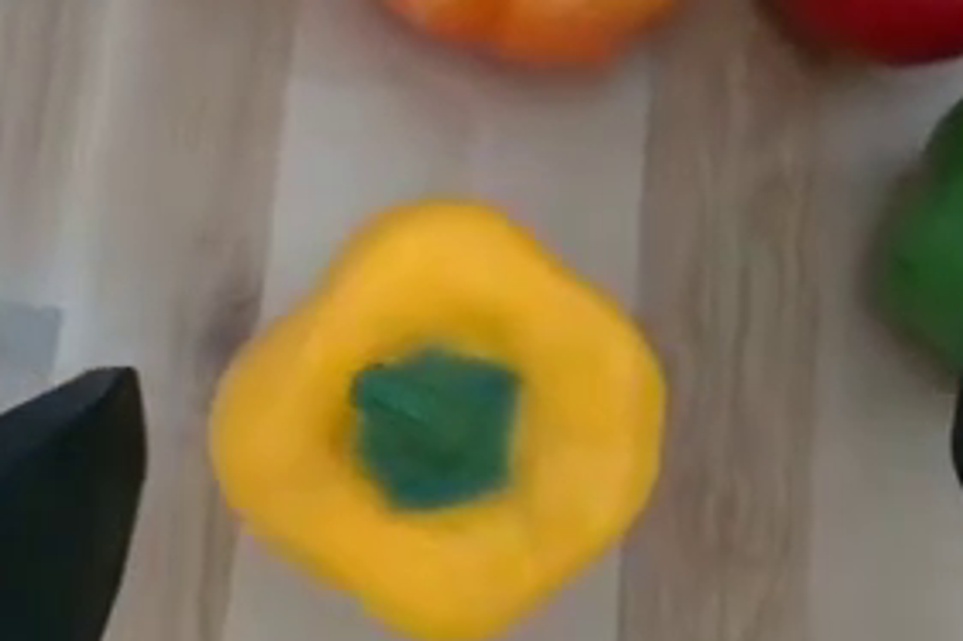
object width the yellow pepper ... 6.7 cm
